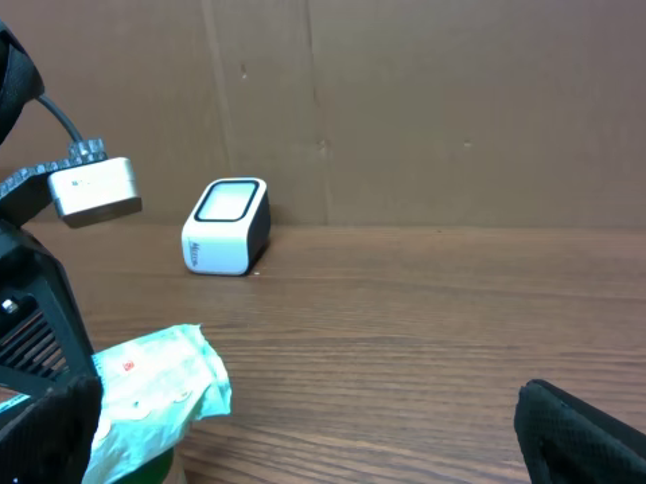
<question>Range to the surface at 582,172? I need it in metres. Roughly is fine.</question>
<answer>0.54 m from the camera.</answer>
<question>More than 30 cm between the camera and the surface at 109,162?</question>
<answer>nope</answer>
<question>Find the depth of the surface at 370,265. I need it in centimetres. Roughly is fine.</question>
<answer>53 cm from the camera.</answer>
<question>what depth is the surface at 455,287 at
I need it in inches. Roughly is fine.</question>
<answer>Depth: 18 in.</answer>
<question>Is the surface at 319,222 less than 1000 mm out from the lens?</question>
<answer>yep</answer>
